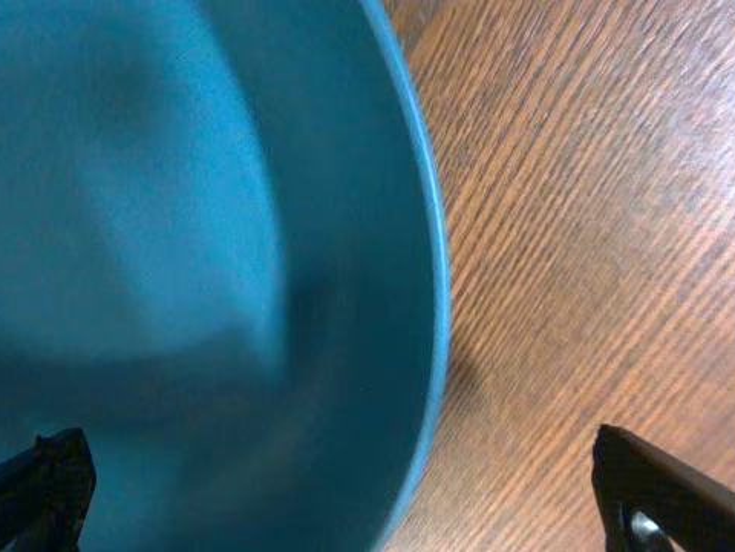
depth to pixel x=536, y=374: 12.9 centimetres
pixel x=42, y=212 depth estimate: 13.3 centimetres
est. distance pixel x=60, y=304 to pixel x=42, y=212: 2.8 centimetres
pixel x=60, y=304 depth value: 14.1 centimetres
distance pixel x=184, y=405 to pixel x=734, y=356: 14.3 centimetres
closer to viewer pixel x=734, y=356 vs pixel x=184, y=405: pixel x=734, y=356
